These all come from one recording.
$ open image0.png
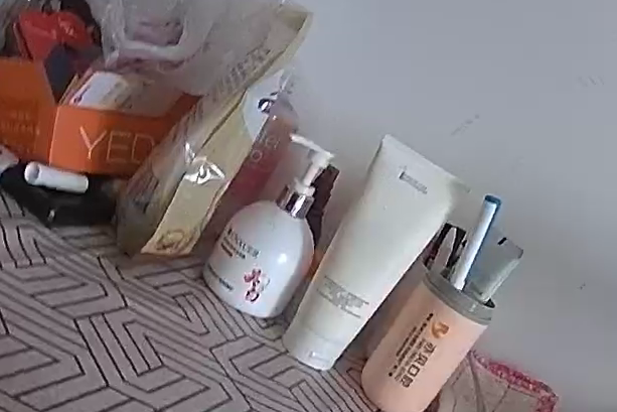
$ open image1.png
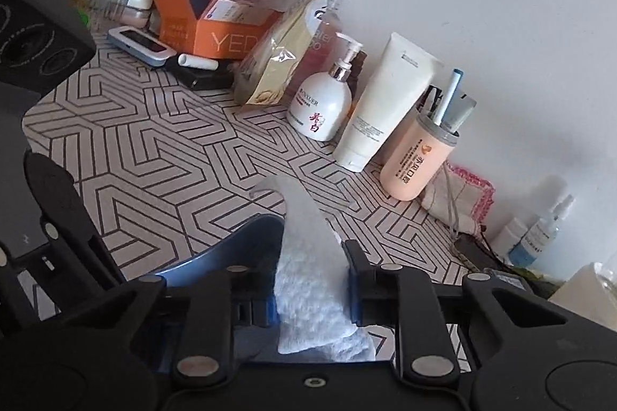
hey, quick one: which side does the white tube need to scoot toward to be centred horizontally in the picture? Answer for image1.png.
Left.
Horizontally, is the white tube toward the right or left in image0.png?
Right.
